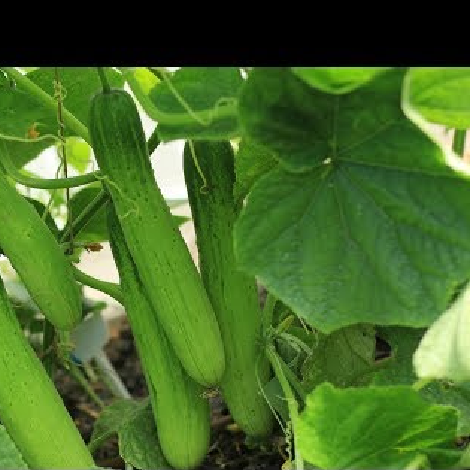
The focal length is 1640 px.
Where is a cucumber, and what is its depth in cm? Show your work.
Pixel: (155, 239)
Edges: (102, 93), (212, 385)
Size in the image = √((212 − 102)² + (385 − 93)²) = 312 px
Real size ≈ 16.8 cm
Depth = focal length × real size ÷ size in the image = 1640 × 16.8 ÷ 312 = 88.3 cm
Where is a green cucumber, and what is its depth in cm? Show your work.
Pixel: (229, 284)
Edges: (199, 141), (258, 439)
Size in the image = √((258 − 199)² + (439 − 141)²) = 304 px
Real size ≈ 17.2 cm
Depth = focal length × real size ÷ size in the image = 1640 × 17.2 ÷ 304 = 92.8 cm
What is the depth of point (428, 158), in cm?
80.4
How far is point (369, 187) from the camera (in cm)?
81.9
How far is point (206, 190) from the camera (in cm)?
91.7
